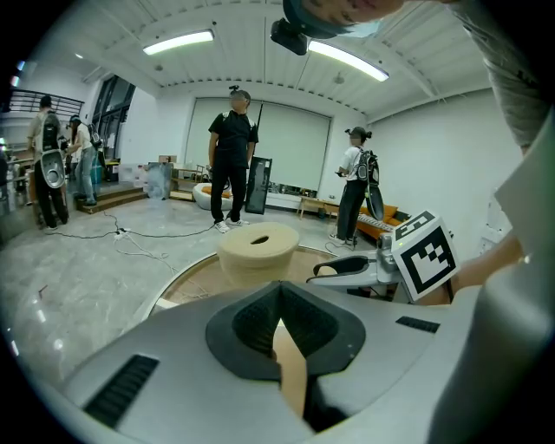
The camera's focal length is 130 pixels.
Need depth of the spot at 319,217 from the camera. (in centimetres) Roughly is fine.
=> 323 cm
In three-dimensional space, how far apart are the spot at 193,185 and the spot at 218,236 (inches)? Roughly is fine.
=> 93 in
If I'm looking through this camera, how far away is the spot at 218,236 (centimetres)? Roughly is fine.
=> 143 cm
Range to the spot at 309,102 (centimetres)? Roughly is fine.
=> 256 cm
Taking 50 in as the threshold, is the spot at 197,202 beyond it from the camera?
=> Yes
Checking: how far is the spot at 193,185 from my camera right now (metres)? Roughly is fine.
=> 2.95 m
